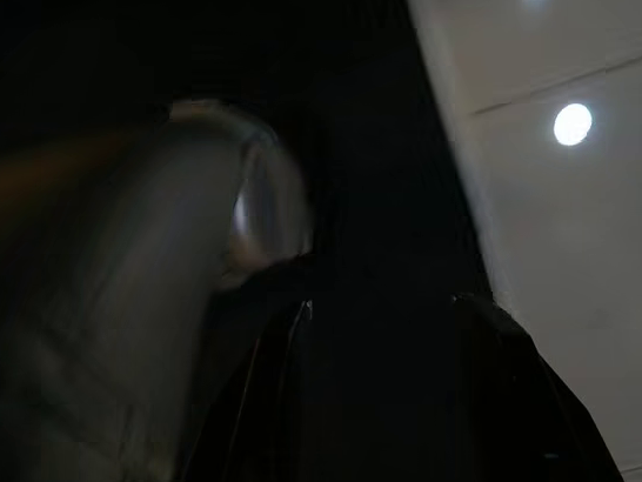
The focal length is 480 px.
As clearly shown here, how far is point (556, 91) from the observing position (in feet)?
1.94

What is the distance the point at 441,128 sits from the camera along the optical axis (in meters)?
0.60

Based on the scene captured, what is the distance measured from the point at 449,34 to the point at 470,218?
0.24 metres

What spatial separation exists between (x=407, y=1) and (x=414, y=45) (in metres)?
0.06

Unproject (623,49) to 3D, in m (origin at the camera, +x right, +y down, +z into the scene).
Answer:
(0.386, -0.244, 0.577)

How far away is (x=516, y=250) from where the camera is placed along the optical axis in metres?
0.61

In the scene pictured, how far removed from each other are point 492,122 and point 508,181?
79 mm

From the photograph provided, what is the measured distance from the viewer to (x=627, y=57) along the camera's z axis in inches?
22.81

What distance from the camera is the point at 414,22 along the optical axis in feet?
1.94

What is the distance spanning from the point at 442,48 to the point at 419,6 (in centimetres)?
6.1

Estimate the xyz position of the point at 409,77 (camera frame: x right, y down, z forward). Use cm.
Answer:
(11.5, -21.2, 60.1)

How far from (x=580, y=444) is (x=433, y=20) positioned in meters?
0.62

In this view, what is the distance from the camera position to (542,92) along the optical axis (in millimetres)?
594

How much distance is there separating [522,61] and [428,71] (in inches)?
4.78

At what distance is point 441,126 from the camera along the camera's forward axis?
0.60 meters

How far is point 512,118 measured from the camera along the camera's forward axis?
598 mm

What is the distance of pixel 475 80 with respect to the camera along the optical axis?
0.60 meters

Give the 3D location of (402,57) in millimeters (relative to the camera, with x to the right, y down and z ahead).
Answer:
(106, -237, 599)
